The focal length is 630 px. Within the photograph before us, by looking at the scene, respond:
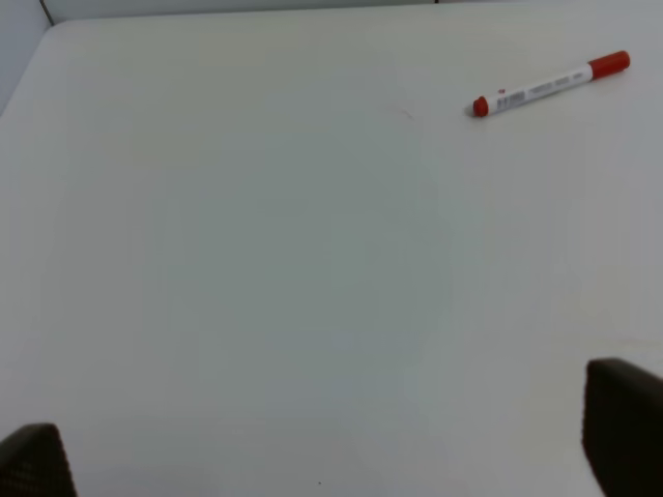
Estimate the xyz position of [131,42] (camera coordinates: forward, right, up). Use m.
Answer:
(0.583, -0.183, 0.185)

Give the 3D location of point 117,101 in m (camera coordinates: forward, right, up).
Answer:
(0.526, -0.176, 0.118)

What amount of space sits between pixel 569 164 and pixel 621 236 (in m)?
0.071

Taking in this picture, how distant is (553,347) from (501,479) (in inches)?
3.35

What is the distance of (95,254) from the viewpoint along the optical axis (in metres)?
0.419

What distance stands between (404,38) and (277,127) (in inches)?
6.24

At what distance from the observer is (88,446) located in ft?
1.087

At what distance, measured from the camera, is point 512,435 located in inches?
12.73

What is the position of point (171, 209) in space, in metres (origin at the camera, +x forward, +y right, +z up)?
(0.442, -0.111, 0.024)

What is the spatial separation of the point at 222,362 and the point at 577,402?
0.194 metres

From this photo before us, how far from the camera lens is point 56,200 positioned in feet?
1.490

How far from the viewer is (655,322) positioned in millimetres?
364

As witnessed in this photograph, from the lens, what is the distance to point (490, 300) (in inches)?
14.93

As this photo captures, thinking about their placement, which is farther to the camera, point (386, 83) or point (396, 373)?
point (386, 83)

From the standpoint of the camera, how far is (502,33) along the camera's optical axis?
1.843ft

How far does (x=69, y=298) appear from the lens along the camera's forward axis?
0.396m

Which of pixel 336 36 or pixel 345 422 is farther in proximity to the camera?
pixel 336 36

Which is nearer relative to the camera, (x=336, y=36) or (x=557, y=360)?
(x=557, y=360)

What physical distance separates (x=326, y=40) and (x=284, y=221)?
0.220m

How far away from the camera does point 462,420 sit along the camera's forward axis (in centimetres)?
33.0

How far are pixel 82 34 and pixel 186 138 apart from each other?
0.646ft
